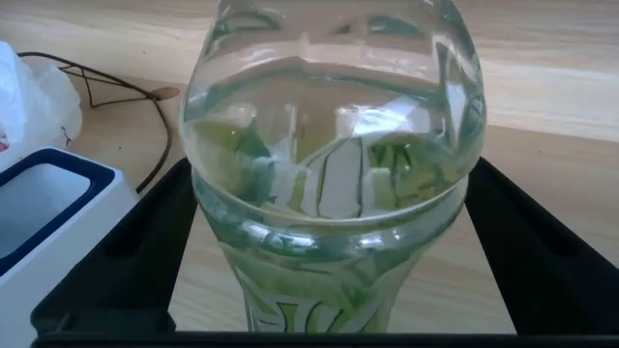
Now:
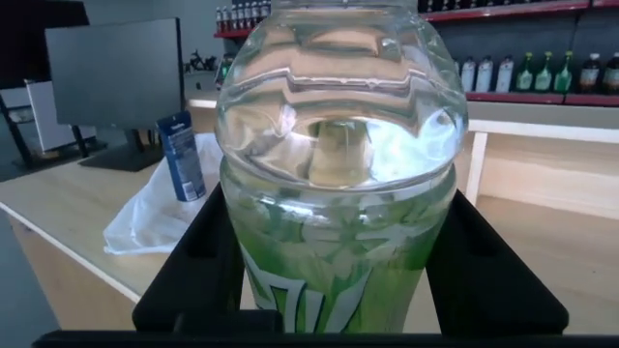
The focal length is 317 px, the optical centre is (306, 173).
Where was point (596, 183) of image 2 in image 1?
[572, 84]
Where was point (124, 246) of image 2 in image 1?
out of view
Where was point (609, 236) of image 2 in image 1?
[586, 169]
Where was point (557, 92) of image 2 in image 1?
out of view
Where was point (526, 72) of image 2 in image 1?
out of view
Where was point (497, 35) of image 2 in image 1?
out of view
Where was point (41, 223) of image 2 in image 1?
out of view
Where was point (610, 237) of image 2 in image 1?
[587, 170]
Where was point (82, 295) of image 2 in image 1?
out of view
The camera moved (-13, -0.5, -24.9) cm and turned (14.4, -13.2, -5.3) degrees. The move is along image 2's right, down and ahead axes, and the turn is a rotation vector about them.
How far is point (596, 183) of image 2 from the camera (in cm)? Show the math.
Same point in image 1: (572, 84)
Lens distortion: small
Without the rotation = (572, 84) rotated by (-14.4, 13.2, 5.3) degrees = (721, 188)
Parallax in x = 721 - 596 = 125 px
Pixels from centre = 721 - 306 = 415 px
Depth = (focal length * move right - pixels from centre * move ahead) / parallax = (317 * (-13) - 415 * (-24.9)) / 125 = (-4121 - (-10333.5)) / 125 = 6212.5 / 125 = 49.7 cm
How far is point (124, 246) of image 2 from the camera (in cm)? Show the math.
Same point in image 1: out of view, so can't triangulate
Depth ~ 49.8 cm
